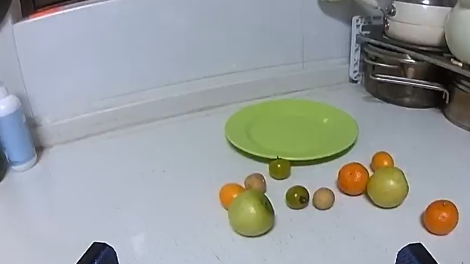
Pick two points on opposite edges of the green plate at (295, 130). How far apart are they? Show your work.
Real span ≈ 22.0 cm
Opposite edges: (225, 130), (357, 130)
Apparent span = 357 - 225 = 132 px
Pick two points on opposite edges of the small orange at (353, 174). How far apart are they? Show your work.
Real span ≈ 4.2 cm
Opposite edges: (348, 194), (357, 162)
Apparent span = sqrt((357 - 348)^2 + (194 - 162)^2) = 33 px
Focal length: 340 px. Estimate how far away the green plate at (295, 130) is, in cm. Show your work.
Distance = focal length * real span / apparent span = 340 * 22.0 / 132 = 56.7 cm
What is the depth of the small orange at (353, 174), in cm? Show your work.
Distance = focal length * real span / apparent span = 340 * 4.2 / 33 = 43.3 cm
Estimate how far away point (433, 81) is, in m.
0.630
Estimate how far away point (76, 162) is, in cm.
52.2
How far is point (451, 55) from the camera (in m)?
0.558
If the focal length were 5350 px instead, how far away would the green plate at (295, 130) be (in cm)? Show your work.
Distance = focal length * real span / apparent span = 5350 * 22.0 / 132 = 891.7 cm
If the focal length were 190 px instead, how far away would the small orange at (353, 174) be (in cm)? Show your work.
Distance = focal length * real span / apparent span = 190 * 4.2 / 33 = 24.2 cm
